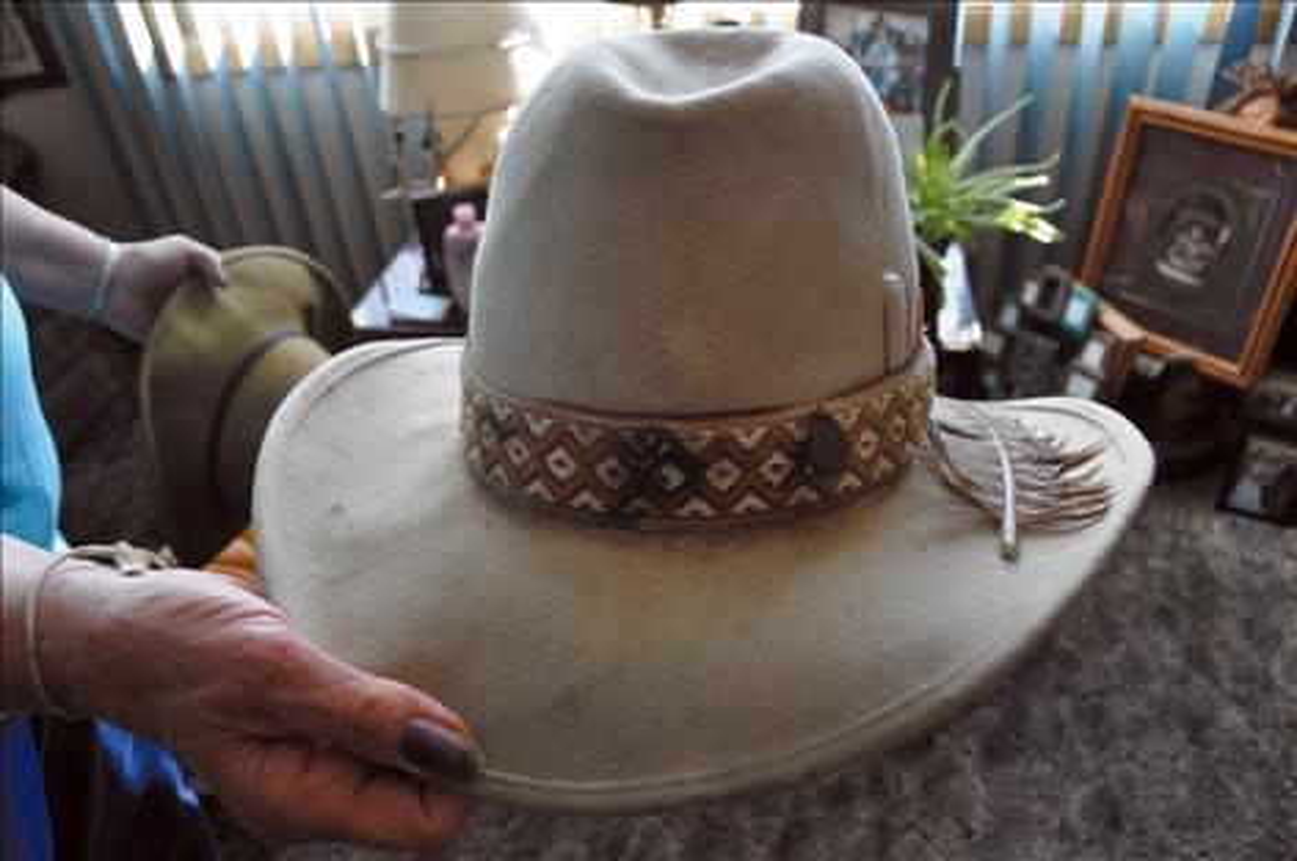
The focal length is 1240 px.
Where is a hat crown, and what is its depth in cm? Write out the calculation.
Location: (691, 227)
Edge pixels: (476, 304), (895, 155)
Size in pixels = sqrt((895 - 476)^2 + (304 - 155)^2) = 445 px
Real size ≈ 16.5 cm
Distance = focal length * real size / size in pixels = 1240 * 16.5 / 445 = 46.0 cm
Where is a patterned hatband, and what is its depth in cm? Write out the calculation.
Location: (694, 456)
Edge pixels: (473, 467), (914, 445)
Size in pixels = sqrt((914 - 473)^2 + (467 - 445)^2) = 442 px
Real size ≈ 17.0 cm
Distance = focal length * real size / size in pixels = 1240 * 17.0 / 442 = 47.7 cm
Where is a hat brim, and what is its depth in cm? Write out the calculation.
Location: (644, 608)
Edge pixels: (263, 558), (1033, 641)
Size in pixels = sqrt((1033 - 263)^2 + (641 - 558)^2) = 774 px
Real size ≈ 29.6 cm
Distance = focal length * real size / size in pixels = 1240 * 29.6 / 774 = 47.4 cm
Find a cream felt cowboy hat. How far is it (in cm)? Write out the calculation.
Location: (685, 453)
Edge pixels: (296, 619), (1091, 404)
Size in pixels = sqrt((1091 - 296)^2 + (619 - 404)^2) = 824 px
Real size ≈ 31.3 cm
Distance = focal length * real size / size in pixels = 1240 * 31.3 / 824 = 47.1 cm
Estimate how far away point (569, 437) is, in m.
0.475
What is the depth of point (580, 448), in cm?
47.5
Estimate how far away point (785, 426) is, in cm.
46.6
